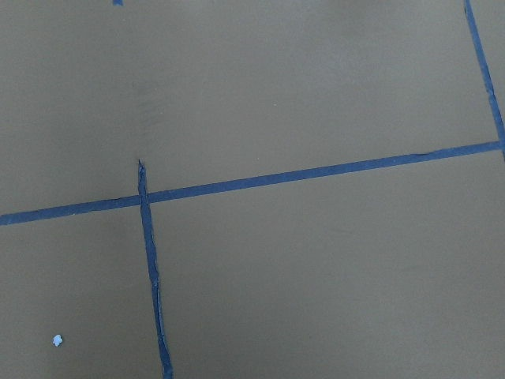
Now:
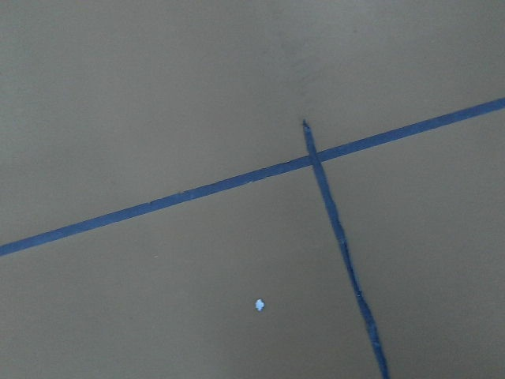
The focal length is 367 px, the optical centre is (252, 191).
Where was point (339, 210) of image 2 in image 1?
[158, 252]
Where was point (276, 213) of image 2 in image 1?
[94, 248]
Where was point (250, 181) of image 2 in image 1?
[73, 212]
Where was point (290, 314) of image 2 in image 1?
[89, 353]
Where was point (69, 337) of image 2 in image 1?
out of view
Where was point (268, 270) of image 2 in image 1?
[75, 305]
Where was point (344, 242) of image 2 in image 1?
[157, 284]
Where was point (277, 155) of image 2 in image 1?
[106, 189]
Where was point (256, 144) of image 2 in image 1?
[87, 176]
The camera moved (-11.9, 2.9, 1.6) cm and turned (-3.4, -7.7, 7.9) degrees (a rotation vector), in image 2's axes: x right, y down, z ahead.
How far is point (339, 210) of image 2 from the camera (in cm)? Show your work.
In image 1: (158, 252)
Lens distortion: small
Corrected for the turn = (158, 252) rotated by (3.4, 7.7, -7.9) degrees = (217, 237)
Parallax in x = 217 − 339 = -122 px
Pixels from centre = 217 − 252 = -35 px
Depth = (focal length × move right − pixels from centre × move ahead) / parallax = (367 × (-11.9) − (-35) × 1.6) / (-122) = (-4367.3 − (-56)) / (-122) = -4311.3 / (-122) = 35.3 cm
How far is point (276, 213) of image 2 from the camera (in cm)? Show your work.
In image 1: (94, 248)
Lens distortion: small
Corrected for the turn = (94, 248) rotated by (3.4, 7.7, -7.9) degrees = (158, 241)
Parallax in x = 158 − 276 = -118 px
Pixels from centre = 158 − 252 = -94 px
Depth = (focal length × move right − pixels from centre × move ahead) / parallax = (367 × (-11.9) − (-94) × 1.6) / (-118) = (-4367.3 − (-150.4)) / (-118) = -4216.9 / (-118) = 35.7 cm
